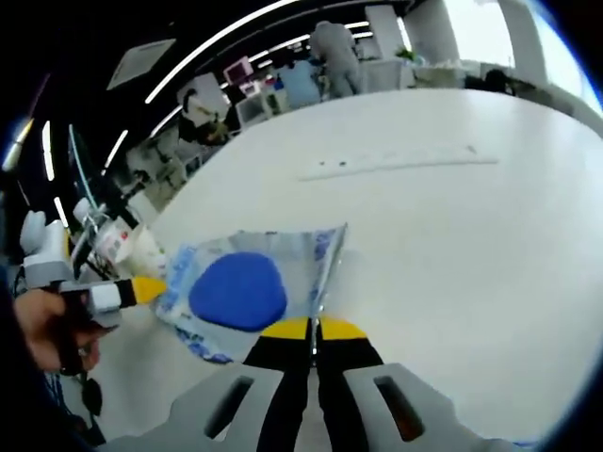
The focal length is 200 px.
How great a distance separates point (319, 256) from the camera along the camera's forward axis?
148mm

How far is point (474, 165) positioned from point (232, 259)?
0.998ft

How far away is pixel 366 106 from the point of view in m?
0.467

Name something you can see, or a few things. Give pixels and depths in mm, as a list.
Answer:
- glossy white table (452, 245): 130 mm

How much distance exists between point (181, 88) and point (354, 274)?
5.819 meters

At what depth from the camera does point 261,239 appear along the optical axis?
0.616ft

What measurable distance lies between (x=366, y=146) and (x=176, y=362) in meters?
0.379

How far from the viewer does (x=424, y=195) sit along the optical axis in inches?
6.96

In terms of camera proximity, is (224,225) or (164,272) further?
(224,225)

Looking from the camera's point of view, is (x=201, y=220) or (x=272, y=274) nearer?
(x=272, y=274)

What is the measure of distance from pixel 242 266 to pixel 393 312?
0.131 metres

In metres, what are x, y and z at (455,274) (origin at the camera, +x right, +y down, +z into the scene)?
(0.105, 0.033, 0.114)

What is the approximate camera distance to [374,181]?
220mm

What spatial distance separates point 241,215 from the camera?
0.874 ft

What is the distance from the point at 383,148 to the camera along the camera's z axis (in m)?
0.267

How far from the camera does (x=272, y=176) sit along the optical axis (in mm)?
319

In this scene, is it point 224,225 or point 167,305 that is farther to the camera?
point 224,225

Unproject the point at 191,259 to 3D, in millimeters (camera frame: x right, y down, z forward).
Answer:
(-143, 36, 208)
